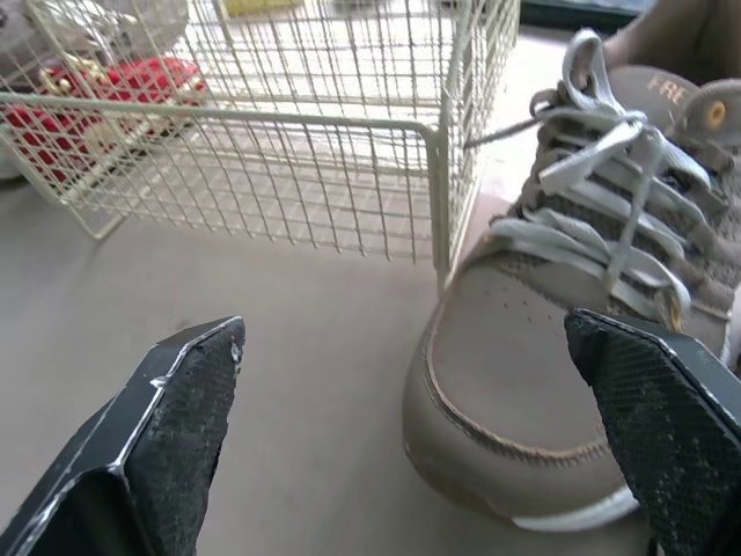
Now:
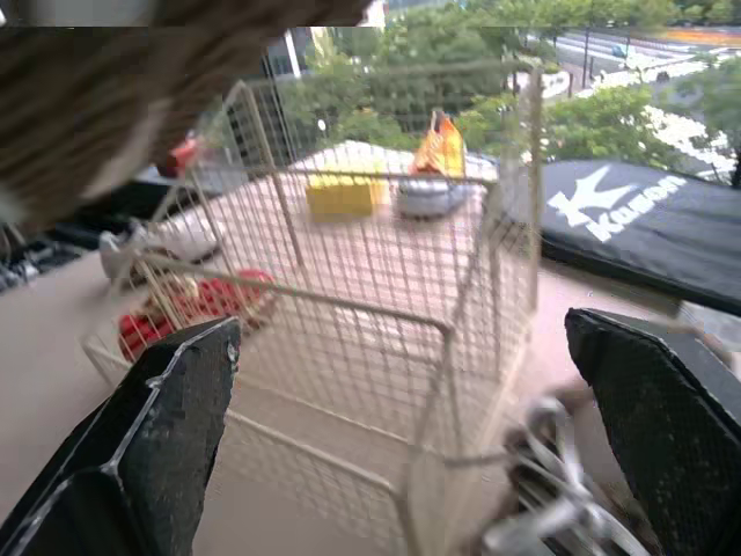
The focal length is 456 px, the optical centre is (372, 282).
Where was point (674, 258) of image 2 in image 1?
out of view
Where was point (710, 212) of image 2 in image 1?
out of view
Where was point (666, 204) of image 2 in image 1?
out of view
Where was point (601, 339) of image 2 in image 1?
on the gripper
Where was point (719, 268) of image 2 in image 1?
out of view
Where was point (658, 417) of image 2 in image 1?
on the gripper
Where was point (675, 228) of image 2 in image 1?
out of view
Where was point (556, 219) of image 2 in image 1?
out of view
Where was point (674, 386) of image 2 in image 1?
on the gripper
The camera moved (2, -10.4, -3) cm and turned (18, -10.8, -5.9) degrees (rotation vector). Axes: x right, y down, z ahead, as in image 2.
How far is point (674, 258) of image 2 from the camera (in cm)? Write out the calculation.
Same point in image 1: out of view, so can't triangulate
Depth: about 38.6 cm
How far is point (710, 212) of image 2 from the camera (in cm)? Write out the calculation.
Same point in image 1: out of view, so can't triangulate
Depth: about 42.9 cm
